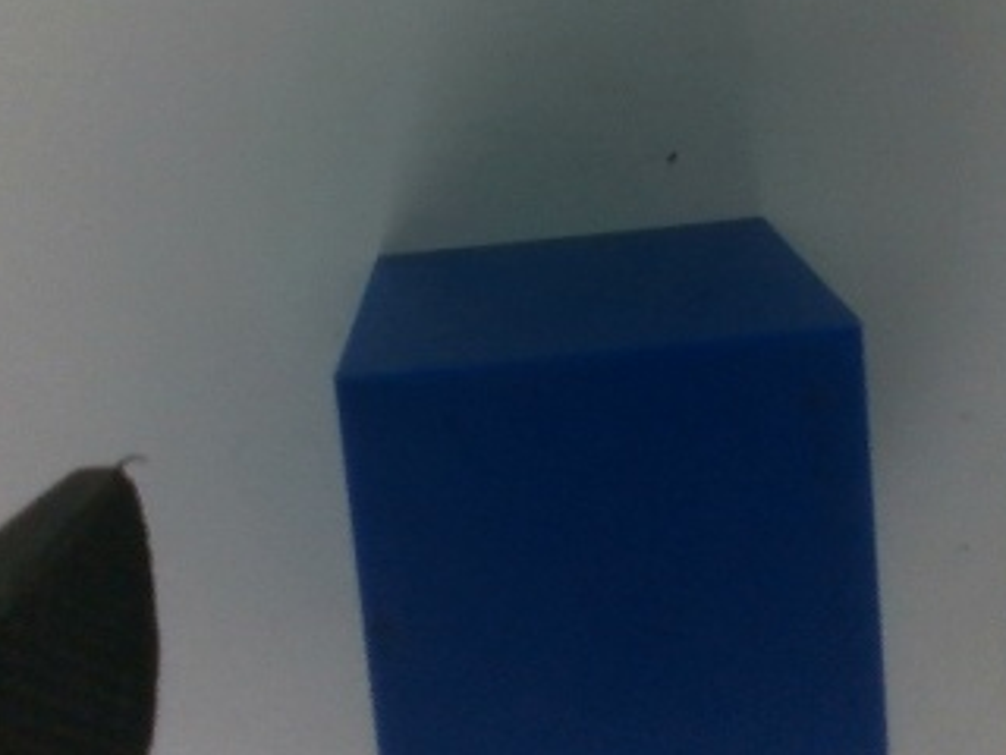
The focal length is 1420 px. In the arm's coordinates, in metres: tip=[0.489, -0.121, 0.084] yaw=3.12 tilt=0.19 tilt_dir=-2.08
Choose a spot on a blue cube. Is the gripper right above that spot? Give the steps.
Blue cube: pixel (605, 385)
Spot straight below the gripper: (567, 503)
Error right in the picture ≈ 0.004 m
Error up in the picture ≈ 0.010 m
Picture right, in the arm's axes = (cos(yaw), sin(yaw)) = (cos(3.12), sin(3.12)) = (-1.000, 0.022)
Picture up, in the arm's axes = (-sin(yaw), cos(yaw)) = (-0.022, -1.000)
Move = error right × picture right + error up × picture up = 0.004 × (-1.000, 0.022) + 0.010 × (-0.022, -1.000) = (-0.004, -0.010) m
New position = tip + move = (0.489, -0.121) + (-0.004, -0.010) = (0.485, -0.131) m
Length of the move = √((-0.004)² + (-0.010)²) = 0.011 m
Lined up (within 0.02 m)? 0.011 < 0.02, so yes
